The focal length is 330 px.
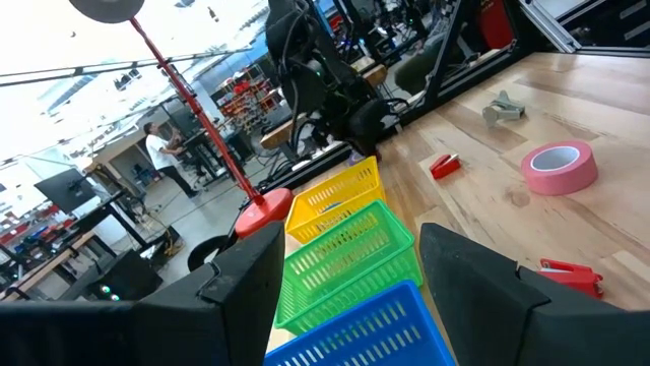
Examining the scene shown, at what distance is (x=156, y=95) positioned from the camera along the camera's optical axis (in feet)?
14.019

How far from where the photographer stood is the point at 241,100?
3956mm

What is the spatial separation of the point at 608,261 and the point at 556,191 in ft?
0.327

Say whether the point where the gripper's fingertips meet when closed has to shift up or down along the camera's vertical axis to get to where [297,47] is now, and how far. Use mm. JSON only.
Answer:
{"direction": "up", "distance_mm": 235}

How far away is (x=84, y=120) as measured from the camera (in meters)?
3.884

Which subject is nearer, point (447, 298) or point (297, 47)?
point (447, 298)

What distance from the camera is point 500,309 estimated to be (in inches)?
2.60

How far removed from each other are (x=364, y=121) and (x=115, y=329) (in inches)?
22.57

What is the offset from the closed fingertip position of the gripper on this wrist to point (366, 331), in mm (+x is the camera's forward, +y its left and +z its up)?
(164, -22, -103)

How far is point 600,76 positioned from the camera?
47.2 cm

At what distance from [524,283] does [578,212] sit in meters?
0.287

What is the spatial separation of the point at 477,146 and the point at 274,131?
5.475 feet

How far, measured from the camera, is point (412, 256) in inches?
12.11

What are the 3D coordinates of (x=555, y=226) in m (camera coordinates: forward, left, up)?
(0.289, -0.202, -0.036)

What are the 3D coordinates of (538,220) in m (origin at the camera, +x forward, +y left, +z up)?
(0.304, -0.197, -0.032)

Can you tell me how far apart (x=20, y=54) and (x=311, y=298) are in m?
4.471

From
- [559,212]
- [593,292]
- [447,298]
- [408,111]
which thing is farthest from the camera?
[408,111]

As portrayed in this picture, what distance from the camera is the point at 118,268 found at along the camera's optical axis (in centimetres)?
309.0

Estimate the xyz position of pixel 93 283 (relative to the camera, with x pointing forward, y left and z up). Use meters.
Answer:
(2.877, 2.069, -0.858)

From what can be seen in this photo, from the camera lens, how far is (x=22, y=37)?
320.0 centimetres

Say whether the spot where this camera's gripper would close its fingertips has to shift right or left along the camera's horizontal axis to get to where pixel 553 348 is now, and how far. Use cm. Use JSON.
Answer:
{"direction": "right", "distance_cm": 2.6}

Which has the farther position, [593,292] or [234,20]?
[234,20]

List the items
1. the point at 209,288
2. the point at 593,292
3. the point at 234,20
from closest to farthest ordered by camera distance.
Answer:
1. the point at 209,288
2. the point at 593,292
3. the point at 234,20

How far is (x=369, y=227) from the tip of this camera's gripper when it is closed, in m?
0.304

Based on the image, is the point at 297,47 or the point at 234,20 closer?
the point at 297,47

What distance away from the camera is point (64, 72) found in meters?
3.670

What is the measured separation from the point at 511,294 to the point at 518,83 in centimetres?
67.1
